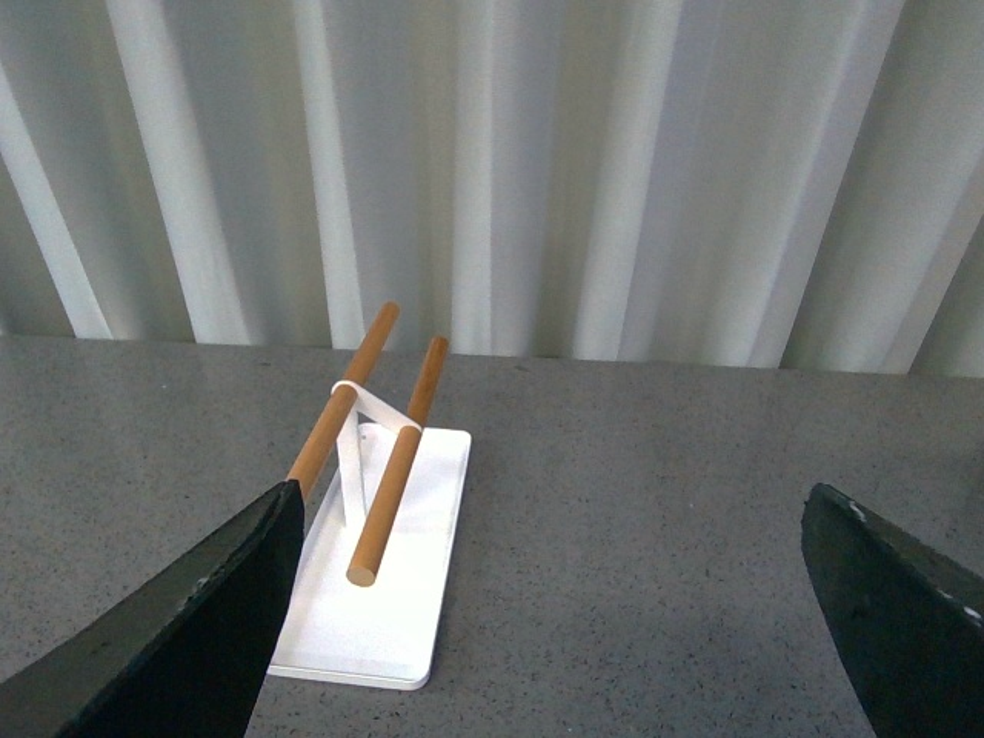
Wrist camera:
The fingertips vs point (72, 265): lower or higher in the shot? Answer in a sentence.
The fingertips are lower in the shot.

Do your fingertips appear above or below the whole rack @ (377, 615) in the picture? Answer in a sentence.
The fingertips appear above the whole rack @ (377, 615) in the picture.

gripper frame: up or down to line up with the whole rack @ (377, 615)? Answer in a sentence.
To aim directly at the whole rack @ (377, 615), the end effector must shift, in its own frame, down.

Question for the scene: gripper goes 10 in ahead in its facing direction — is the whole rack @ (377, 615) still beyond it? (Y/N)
N

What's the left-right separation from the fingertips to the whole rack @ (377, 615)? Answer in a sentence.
Compared with the fingertips, the whole rack @ (377, 615) sits off to the side by 8.3 cm to the left.

